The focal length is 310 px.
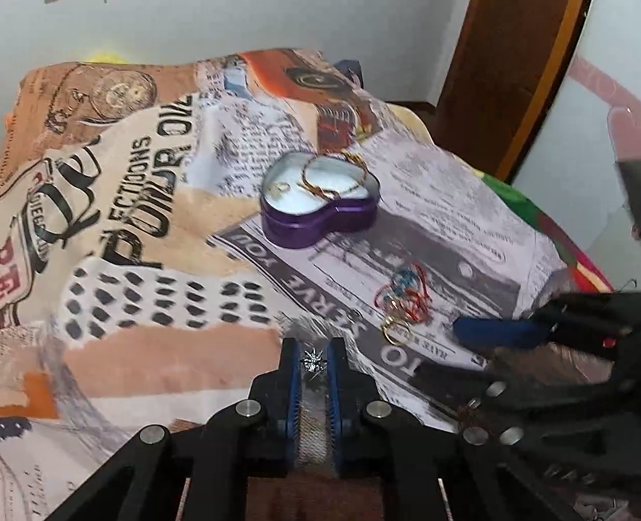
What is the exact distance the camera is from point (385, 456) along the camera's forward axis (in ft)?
0.210

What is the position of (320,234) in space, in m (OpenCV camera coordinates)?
(0.000, -0.020, 0.247)

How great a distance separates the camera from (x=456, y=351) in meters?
0.177

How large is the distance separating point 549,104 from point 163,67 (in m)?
1.303

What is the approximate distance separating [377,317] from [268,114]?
0.284 metres

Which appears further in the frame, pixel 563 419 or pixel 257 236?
pixel 257 236

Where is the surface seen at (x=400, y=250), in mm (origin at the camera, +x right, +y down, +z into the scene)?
(63, -8, 243)

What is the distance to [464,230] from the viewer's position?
26.9 cm

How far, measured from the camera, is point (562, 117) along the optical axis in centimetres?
82.3

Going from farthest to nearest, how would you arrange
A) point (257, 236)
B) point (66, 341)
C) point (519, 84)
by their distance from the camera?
point (519, 84) → point (257, 236) → point (66, 341)

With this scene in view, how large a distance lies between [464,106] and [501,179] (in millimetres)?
980

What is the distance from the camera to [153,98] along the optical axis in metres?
0.439

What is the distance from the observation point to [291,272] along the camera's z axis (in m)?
0.223

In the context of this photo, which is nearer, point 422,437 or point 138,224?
point 422,437

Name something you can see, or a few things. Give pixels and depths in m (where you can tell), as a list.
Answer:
- small sparkling stud [313, 362]
- purple heart-shaped tin [321, 206]: 0.229 m

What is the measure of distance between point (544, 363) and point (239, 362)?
0.202m

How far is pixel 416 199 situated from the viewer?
30.2cm

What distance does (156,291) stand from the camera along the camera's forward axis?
6.36 inches
